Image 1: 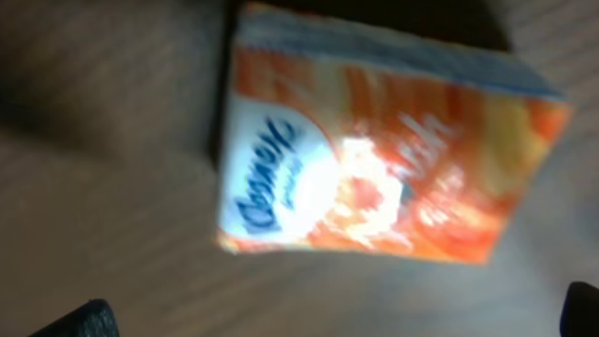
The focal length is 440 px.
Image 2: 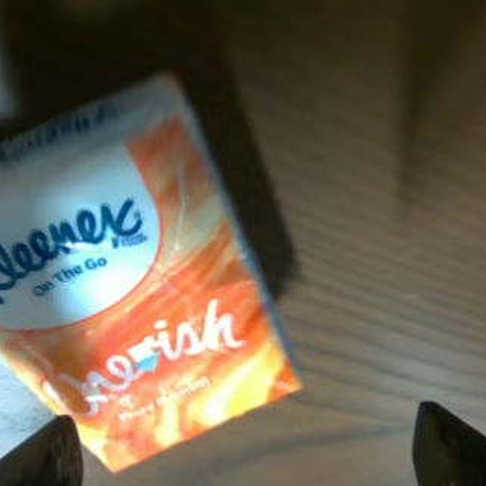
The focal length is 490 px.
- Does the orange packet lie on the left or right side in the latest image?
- Left.
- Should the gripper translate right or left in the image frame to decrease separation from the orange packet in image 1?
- Right.
